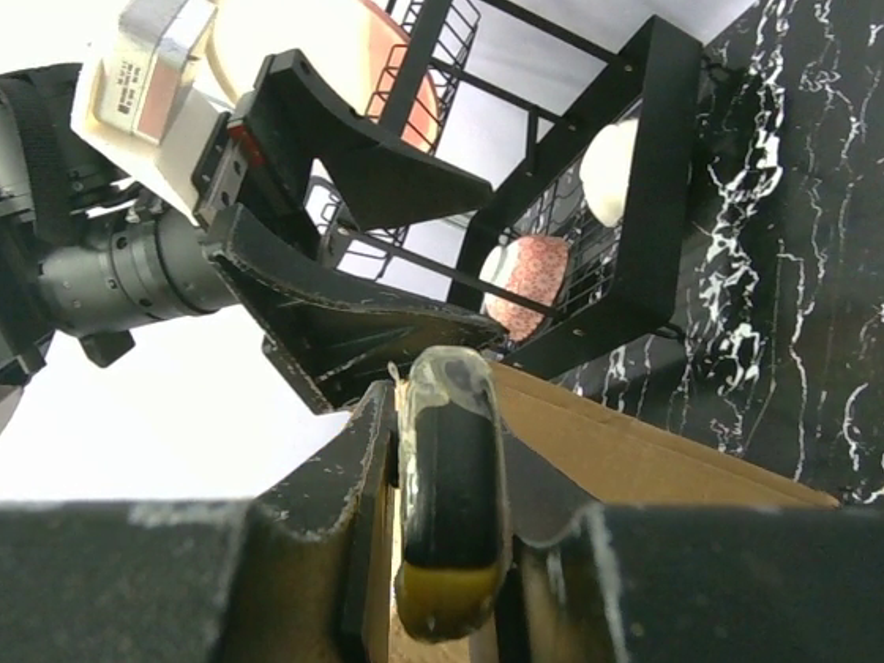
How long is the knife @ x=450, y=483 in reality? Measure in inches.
about 1.5 in

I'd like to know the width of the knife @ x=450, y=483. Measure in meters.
about 0.013 m

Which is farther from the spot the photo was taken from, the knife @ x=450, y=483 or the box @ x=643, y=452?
the box

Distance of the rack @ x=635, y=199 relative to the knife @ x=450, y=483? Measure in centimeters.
about 39.8 cm

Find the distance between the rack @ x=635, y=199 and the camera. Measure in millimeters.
about 430 mm

